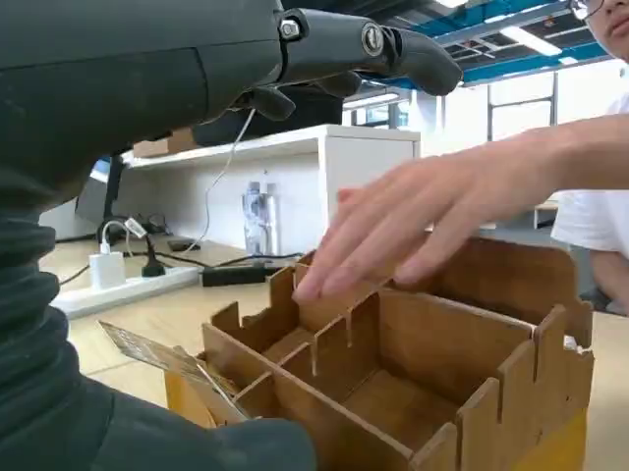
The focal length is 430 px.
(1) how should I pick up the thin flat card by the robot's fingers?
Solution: pinch gently by the edges, don't bend it
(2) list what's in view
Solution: robot hand, person's hand, divided brown box, thin card, bottle, power strip with chargers, cables, white shelf
(3) how far apart the box seen at (x=420, y=363) and the surface at (x=520, y=384)
Solution: Best guess: 0.069 meters.
(4) I want the one farther from the camera, the surface at (x=112, y=297) or the box seen at (x=420, y=363).
Solution: My answer is the surface at (x=112, y=297).
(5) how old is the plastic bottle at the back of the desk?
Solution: can't tell from the photo
